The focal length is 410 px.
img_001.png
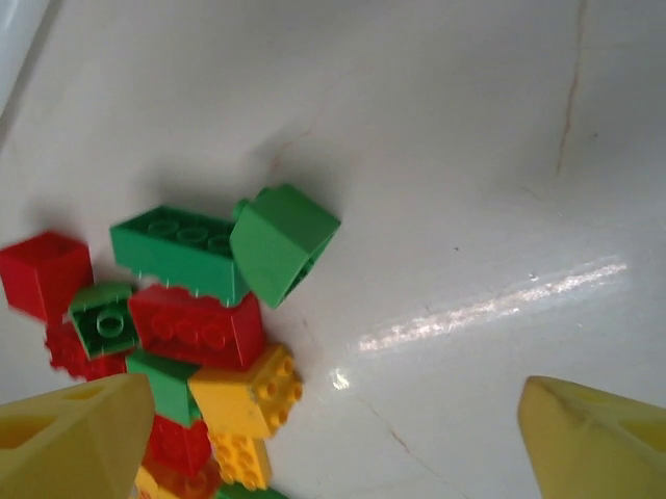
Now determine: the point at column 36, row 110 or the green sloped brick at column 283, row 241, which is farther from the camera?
The point at column 36, row 110.
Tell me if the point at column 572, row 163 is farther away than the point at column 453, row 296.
No.
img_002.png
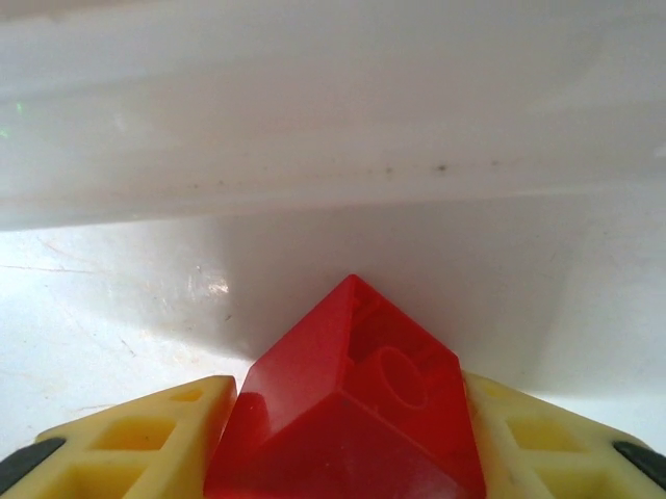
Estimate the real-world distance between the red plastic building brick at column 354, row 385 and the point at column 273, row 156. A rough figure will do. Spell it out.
Two inches.
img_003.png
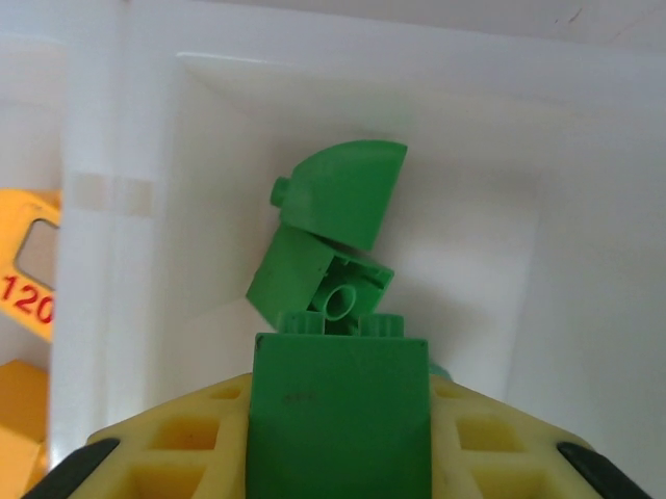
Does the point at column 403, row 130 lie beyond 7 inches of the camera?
No.
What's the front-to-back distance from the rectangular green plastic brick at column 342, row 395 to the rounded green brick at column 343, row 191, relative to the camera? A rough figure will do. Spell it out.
Two inches.
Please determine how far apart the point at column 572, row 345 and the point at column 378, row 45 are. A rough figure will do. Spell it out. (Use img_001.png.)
Five inches.
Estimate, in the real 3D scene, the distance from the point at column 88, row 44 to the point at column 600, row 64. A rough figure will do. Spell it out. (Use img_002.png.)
Three inches.
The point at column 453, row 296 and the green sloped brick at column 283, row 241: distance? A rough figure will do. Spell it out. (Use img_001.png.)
Three inches.
